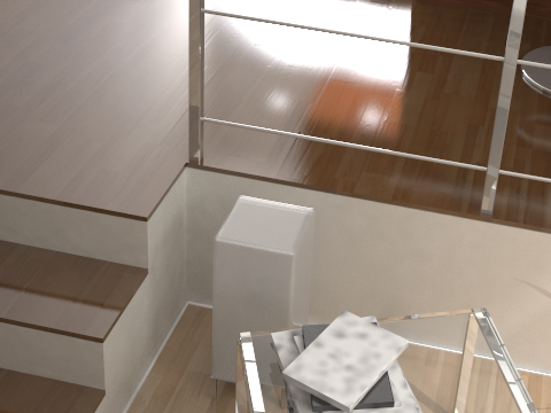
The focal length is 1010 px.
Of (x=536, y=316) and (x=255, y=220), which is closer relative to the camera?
(x=255, y=220)

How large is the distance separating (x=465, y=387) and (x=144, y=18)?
5.87 ft

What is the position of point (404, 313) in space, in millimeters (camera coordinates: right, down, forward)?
(341, 280, 2689)

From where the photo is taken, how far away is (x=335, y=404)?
1900mm

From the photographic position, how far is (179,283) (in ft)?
9.12

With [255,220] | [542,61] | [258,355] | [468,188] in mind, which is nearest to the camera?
[258,355]

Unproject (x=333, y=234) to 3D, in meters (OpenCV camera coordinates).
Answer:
(0.15, 0.07, 2.61)

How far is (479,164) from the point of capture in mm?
2648

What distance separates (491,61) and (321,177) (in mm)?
906

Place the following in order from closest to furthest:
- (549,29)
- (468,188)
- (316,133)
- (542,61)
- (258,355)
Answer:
(258,355), (468,188), (316,133), (542,61), (549,29)

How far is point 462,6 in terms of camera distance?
11.5 ft

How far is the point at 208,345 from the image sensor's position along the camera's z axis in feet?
8.97

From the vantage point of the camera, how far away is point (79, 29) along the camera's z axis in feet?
10.6

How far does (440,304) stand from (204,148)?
74cm

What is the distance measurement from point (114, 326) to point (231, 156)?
540 mm

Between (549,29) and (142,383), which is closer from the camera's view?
(142,383)

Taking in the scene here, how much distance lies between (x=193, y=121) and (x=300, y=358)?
807 millimetres

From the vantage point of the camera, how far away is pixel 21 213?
99.2 inches

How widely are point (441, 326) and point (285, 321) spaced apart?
14.9 inches

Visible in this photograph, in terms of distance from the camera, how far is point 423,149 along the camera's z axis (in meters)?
2.70

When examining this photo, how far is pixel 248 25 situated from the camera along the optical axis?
3307 millimetres

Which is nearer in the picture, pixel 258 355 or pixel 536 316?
pixel 258 355

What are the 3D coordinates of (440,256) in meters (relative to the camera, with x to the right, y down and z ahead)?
(0.42, 0.13, 2.56)
